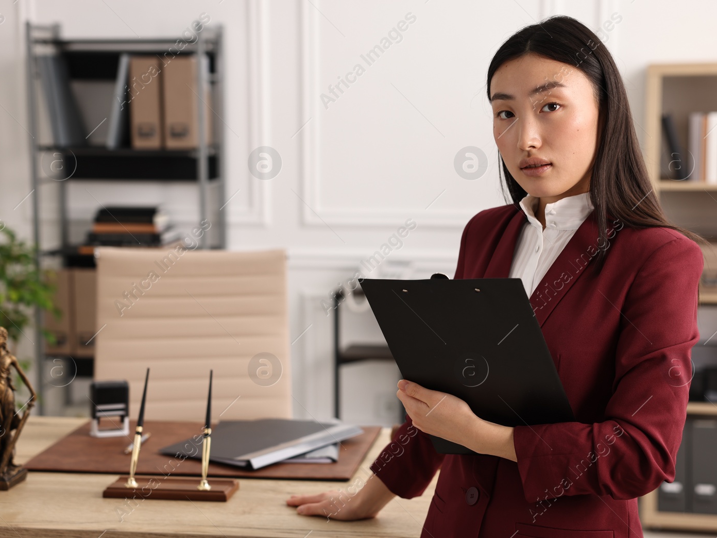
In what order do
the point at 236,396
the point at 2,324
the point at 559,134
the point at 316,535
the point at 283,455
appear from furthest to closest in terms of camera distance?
the point at 2,324 > the point at 236,396 > the point at 283,455 > the point at 316,535 > the point at 559,134

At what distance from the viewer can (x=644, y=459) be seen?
933 mm

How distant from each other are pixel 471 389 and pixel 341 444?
2.20 feet

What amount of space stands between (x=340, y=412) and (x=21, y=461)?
6.54ft

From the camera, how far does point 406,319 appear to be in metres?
1.02

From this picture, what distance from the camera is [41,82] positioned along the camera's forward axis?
3.38 meters

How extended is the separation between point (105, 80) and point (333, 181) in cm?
116

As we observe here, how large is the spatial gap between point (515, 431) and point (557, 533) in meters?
0.16

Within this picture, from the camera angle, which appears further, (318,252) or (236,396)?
(318,252)

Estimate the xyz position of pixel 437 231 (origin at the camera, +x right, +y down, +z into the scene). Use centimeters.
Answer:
(36, -17, 332)

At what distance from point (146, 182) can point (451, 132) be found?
1.44 metres

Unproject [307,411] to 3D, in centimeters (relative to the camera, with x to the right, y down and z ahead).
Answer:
(-24, 67, 346)

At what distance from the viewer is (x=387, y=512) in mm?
1334

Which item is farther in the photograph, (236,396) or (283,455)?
(236,396)

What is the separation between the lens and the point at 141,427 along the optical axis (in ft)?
4.57

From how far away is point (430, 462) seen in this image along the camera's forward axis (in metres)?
1.27

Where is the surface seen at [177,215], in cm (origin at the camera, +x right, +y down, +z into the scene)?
(-85, -25, 346)

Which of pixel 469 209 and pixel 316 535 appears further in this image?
pixel 469 209

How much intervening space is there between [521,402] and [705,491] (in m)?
2.30

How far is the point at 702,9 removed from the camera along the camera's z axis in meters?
3.01

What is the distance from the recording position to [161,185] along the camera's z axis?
137 inches

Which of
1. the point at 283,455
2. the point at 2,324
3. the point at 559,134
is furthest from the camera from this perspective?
the point at 2,324

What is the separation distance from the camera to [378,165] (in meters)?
3.32
